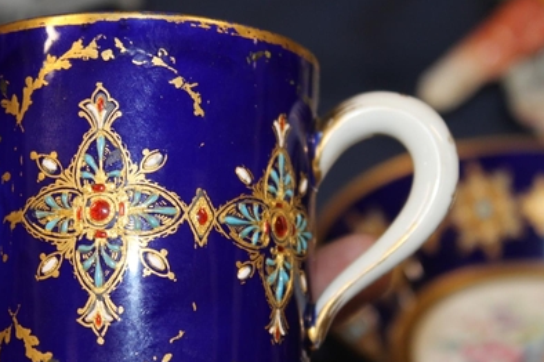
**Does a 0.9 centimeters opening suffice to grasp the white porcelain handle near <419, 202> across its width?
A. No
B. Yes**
A

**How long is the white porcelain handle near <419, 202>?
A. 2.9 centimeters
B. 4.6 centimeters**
B

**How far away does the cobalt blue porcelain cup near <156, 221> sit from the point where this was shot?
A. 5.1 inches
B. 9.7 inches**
B

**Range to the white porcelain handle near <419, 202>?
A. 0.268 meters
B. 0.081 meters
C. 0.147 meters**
A

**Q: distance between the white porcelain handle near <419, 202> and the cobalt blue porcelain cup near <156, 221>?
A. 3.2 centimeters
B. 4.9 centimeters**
B

